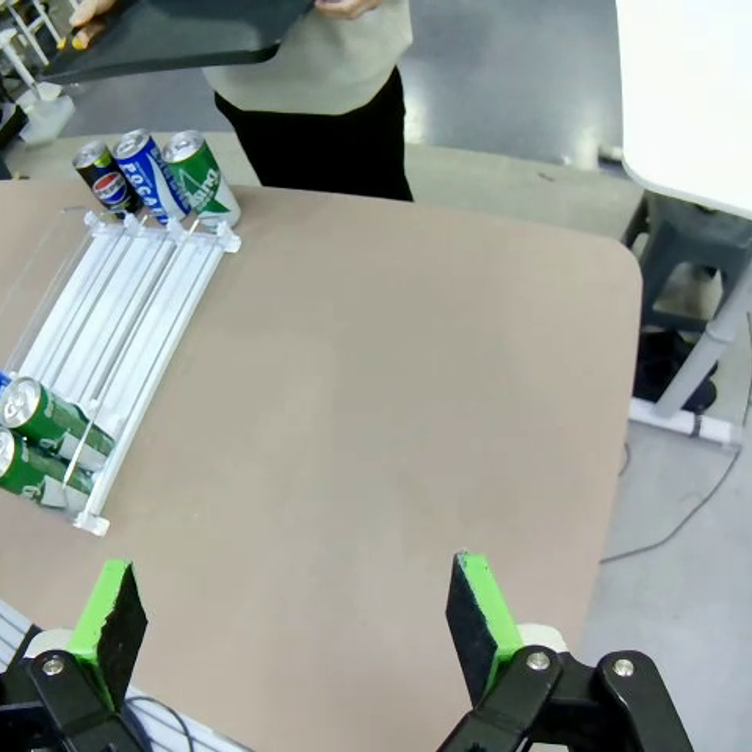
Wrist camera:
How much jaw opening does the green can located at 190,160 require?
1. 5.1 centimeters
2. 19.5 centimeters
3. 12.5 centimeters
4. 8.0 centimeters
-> 1.
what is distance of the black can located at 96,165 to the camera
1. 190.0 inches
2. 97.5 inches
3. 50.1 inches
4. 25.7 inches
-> 4.
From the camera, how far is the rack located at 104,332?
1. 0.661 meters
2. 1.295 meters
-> 1.
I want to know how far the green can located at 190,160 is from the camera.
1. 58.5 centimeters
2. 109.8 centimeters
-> 1.
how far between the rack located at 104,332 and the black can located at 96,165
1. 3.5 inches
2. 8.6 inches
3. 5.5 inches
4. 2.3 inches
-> 2.
